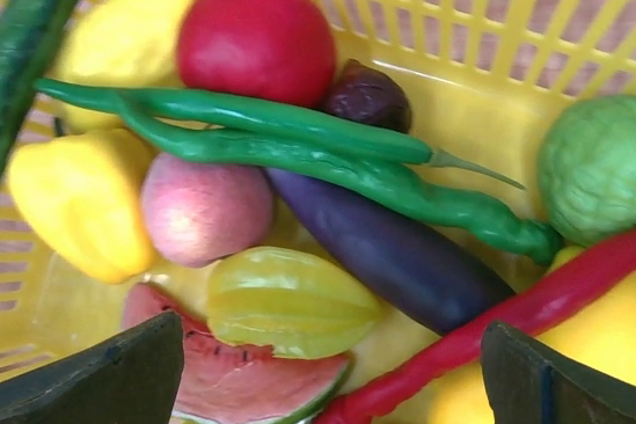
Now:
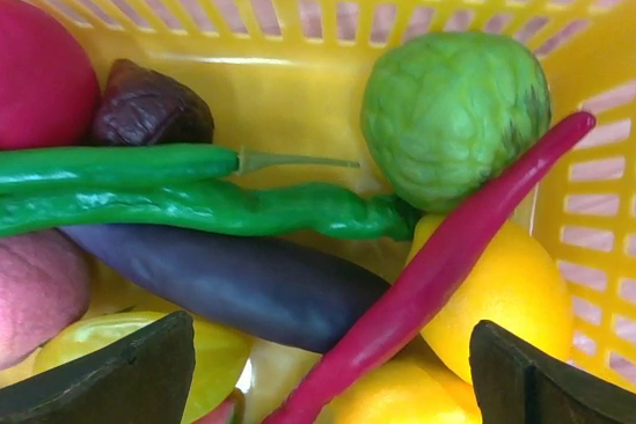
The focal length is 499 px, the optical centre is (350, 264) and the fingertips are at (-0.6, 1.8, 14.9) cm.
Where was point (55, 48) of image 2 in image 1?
[319, 37]
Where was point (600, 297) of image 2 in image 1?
out of view
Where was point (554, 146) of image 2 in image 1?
out of view
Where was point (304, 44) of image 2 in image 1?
[506, 82]
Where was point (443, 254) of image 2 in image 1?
[578, 277]
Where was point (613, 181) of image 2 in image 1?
out of view
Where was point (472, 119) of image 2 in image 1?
out of view
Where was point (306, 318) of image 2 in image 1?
[441, 299]
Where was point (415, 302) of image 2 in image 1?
[539, 311]
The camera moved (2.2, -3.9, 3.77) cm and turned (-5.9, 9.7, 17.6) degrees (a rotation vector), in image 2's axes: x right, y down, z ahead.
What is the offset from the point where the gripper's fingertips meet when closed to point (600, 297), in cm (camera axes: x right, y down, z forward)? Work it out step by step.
Match in image 1: out of view, so can't triangulate
Depth by eye: about 20.0 cm
Right of the camera = (x - centre x) * depth / focal length = (600 - 350) * 20.0 / 499 = 10.0 cm
Down from the camera = (y - centre y) * depth / focal length = (297 - 264) * 20.0 / 499 = 1.3 cm
From the fingertips = (right, down, depth) - fingertips = (10.0, 1.3, 20.0) - (-0.6, 1.8, 14.9) = (10.6, -0.5, 5.1) cm
Is that point where the fingertips would close? no
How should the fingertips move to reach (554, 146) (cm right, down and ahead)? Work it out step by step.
Match in image 1: out of view, so can't triangulate
Depth by eye: about 17.2 cm
Right of the camera = (x - centre x) * depth / focal length = (554 - 350) * 17.2 / 499 = 7.0 cm
Down from the camera = (y - centre y) * depth / focal length = (146 - 264) * 17.2 / 499 = -4.1 cm
From the fingertips = (right, down, depth) - fingertips = (7.0, -4.1, 17.2) - (-0.6, 1.8, 14.9) = (7.6, -5.9, 2.3) cm
Is that point where the fingertips would close? no
